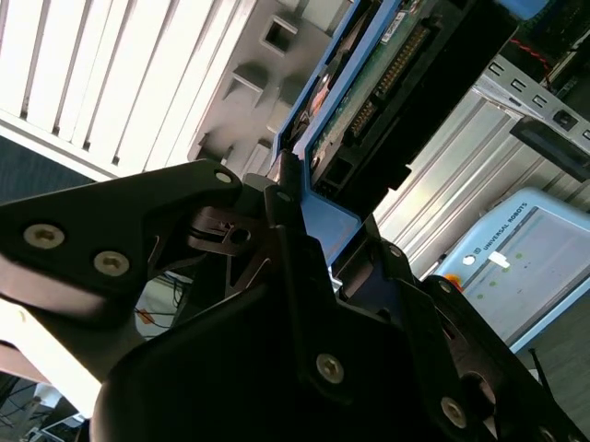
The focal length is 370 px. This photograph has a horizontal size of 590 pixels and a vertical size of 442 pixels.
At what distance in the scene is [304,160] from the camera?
0.497 ft

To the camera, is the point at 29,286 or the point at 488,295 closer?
the point at 29,286

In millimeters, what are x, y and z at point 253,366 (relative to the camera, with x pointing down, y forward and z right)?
(27, 66, -7)

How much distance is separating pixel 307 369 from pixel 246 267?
48mm

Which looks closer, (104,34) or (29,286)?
(29,286)

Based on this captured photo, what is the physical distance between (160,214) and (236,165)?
39.1cm

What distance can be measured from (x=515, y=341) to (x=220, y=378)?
685mm

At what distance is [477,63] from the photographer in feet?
0.358

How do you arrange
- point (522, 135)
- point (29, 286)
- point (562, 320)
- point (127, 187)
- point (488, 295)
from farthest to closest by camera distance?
point (562, 320) → point (488, 295) → point (522, 135) → point (127, 187) → point (29, 286)

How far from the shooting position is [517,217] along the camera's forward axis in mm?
469

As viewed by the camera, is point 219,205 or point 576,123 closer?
point 219,205

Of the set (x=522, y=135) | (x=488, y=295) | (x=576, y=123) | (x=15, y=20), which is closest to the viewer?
(x=576, y=123)

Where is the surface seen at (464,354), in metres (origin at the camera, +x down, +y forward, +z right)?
(0.039, 0.105, 0.049)

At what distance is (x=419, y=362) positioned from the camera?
78mm

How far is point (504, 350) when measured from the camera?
0.104 m

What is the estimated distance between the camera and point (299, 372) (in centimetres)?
6.3

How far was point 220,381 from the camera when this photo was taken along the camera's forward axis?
61 millimetres

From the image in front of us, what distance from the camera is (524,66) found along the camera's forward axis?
0.264 meters

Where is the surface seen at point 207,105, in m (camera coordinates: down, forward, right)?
(-0.138, 0.442, -0.104)

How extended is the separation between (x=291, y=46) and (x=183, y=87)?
0.137 m

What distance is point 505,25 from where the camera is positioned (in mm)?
104

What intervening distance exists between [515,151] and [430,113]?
0.424 m

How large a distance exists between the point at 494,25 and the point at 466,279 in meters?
0.479
